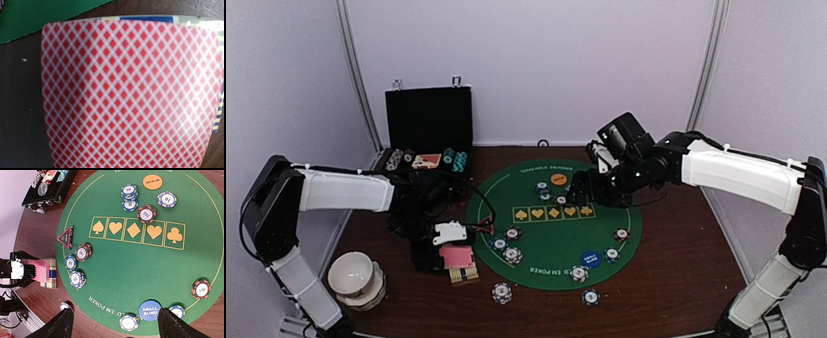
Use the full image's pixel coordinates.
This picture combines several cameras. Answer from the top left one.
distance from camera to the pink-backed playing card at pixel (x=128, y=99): 49 millimetres
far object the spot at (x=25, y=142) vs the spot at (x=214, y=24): the spot at (x=25, y=142)
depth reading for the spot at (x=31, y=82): 100 millimetres
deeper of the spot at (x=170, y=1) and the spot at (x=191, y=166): the spot at (x=170, y=1)
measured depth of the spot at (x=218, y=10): 71 millimetres
